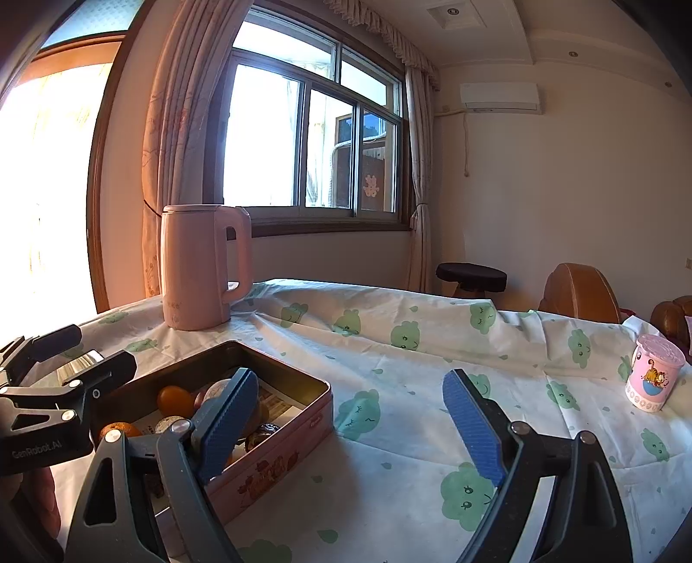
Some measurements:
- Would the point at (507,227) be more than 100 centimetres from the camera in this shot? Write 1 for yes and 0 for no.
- 1
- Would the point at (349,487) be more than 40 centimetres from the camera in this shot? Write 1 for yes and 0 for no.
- 0
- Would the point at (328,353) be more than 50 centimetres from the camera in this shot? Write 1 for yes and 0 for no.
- 0
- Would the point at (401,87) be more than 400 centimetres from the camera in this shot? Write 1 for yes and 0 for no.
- 0
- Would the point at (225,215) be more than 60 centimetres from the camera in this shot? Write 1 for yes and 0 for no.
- 0
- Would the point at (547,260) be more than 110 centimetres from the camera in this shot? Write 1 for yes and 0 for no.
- 1
